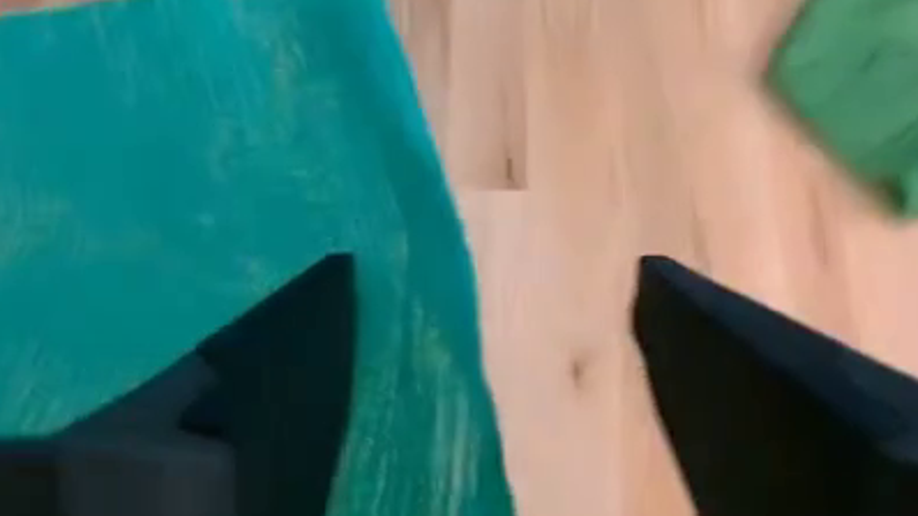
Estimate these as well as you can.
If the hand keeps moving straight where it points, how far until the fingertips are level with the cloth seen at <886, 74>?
31.5 cm
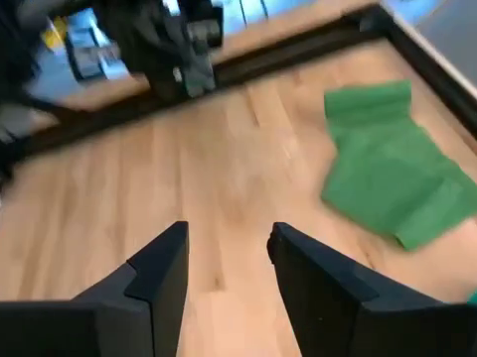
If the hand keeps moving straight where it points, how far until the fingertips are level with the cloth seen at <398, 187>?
23.3 cm
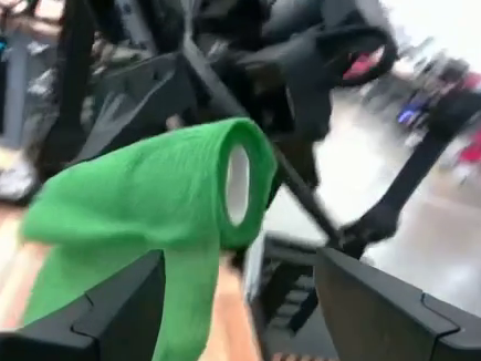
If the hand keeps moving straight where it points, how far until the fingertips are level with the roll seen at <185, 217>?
1.8 cm
